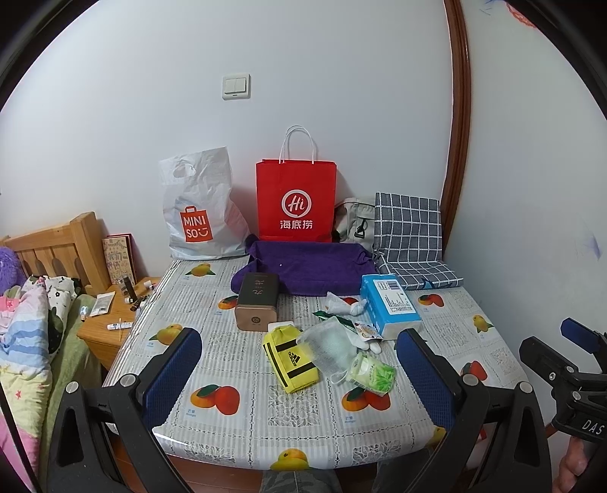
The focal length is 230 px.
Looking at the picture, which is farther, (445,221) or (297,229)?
(445,221)

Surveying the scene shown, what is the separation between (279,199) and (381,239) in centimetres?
31.6

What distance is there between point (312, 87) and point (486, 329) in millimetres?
858

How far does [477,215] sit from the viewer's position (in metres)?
0.64

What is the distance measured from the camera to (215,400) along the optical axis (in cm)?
30.9

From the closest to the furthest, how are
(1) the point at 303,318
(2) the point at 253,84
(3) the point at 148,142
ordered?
1. (1) the point at 303,318
2. (2) the point at 253,84
3. (3) the point at 148,142

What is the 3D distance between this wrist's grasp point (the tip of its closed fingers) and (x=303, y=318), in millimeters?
369

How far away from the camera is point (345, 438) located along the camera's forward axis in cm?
26.6

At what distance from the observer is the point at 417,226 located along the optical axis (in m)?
0.67

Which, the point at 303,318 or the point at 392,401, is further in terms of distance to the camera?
the point at 303,318

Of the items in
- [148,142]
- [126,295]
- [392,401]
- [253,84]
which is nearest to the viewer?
[392,401]

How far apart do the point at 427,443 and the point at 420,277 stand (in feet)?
1.48

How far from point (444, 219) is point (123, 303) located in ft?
4.29

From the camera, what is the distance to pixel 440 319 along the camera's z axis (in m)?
0.49

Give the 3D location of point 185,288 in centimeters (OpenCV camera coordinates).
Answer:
(-29.6, 6.3, 55.2)

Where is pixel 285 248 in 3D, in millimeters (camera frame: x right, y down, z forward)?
(-42, -44, 701)

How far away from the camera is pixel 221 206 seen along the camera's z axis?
0.56 meters

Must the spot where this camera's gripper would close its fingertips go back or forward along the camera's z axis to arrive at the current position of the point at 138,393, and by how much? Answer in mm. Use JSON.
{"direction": "back", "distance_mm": 74}

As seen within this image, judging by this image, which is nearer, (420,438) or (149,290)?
(420,438)

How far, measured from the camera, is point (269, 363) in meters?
0.38

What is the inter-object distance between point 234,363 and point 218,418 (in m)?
0.11

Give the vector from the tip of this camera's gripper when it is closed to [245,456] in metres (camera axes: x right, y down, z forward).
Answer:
(-0.076, 0.234, 0.106)

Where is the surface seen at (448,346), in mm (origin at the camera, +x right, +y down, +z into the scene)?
(325, 179, 410)

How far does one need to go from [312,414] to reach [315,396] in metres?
0.03

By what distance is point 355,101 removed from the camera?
607 millimetres

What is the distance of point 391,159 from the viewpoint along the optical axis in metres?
0.71

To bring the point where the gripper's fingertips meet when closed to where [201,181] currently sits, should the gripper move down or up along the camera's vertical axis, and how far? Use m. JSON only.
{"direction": "up", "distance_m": 0.241}
